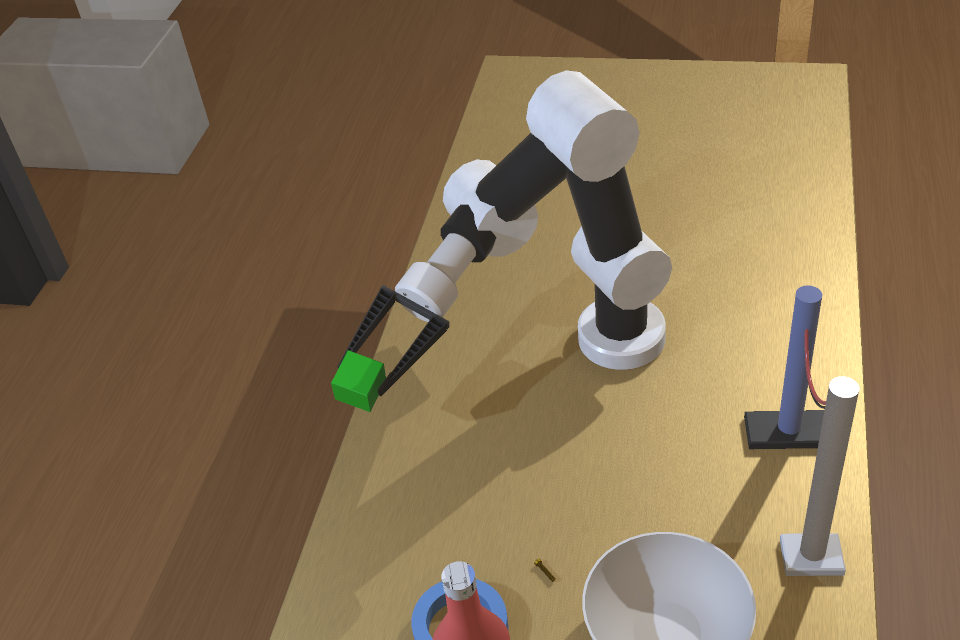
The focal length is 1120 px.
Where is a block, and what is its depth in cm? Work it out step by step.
Pixel: (358, 381)
Edge pixels: (349, 404), (367, 357)
Size in the image = √((367 - 349)² + (404 - 357)²) = 50 px
Real size ≈ 6.3 cm
Depth = focal length × real size / size in the image = 1120 × 6.3 / 50 = 141.1 cm
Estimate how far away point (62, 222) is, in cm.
299.7
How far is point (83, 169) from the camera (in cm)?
316.2
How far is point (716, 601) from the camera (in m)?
1.281
